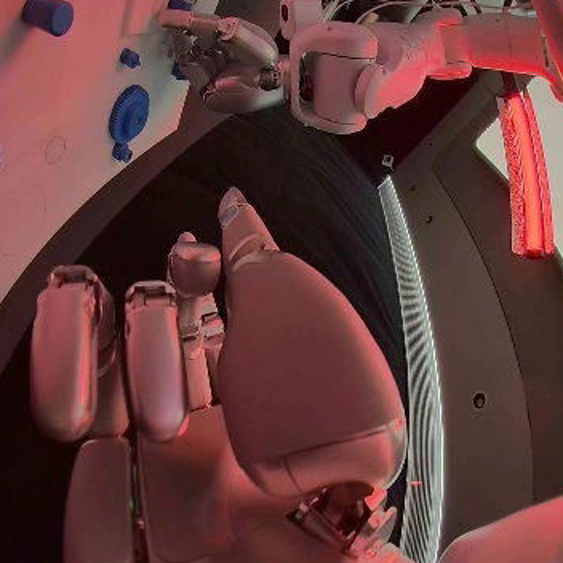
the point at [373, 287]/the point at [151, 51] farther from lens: point at [373, 287]
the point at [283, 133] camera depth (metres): 1.58
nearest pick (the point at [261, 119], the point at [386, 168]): point at [261, 119]
